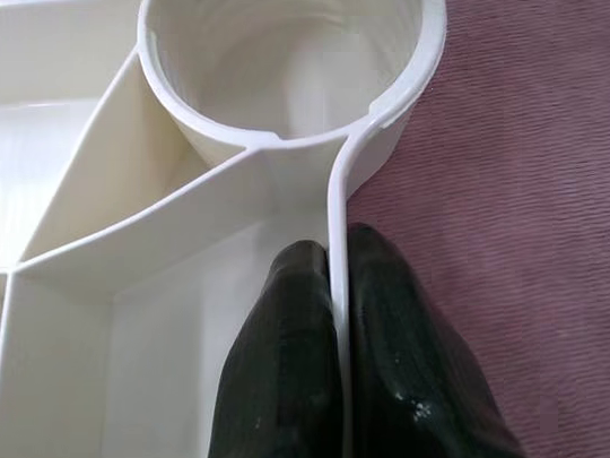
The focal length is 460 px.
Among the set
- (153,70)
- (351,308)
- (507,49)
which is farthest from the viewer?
(507,49)

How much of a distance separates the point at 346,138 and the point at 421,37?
0.028 meters

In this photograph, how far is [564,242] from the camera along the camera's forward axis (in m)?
0.128

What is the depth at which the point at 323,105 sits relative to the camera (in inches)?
5.52

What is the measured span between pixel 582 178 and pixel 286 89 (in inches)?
3.58

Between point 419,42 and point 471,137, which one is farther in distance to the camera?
point 471,137

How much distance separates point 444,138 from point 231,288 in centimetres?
7.9

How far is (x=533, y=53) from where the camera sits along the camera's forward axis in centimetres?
14.8

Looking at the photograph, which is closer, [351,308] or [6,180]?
[351,308]

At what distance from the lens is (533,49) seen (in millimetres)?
148

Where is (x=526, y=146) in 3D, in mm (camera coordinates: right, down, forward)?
(66, -25, 138)

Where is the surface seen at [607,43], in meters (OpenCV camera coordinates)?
(0.095, -0.059, 0.146)

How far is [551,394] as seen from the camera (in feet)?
0.387

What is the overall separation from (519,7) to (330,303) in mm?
136

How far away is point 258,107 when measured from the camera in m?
0.143

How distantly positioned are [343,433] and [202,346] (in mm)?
63

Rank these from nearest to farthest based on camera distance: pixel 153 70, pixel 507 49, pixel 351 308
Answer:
1. pixel 351 308
2. pixel 153 70
3. pixel 507 49

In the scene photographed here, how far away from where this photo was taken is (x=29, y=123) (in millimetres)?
169

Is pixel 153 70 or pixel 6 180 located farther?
pixel 6 180

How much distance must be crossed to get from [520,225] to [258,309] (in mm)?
91

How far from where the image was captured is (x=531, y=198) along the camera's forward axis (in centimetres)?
13.3

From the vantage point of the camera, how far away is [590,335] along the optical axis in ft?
0.395

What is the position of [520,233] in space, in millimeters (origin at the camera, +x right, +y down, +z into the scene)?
(60, 1, 130)
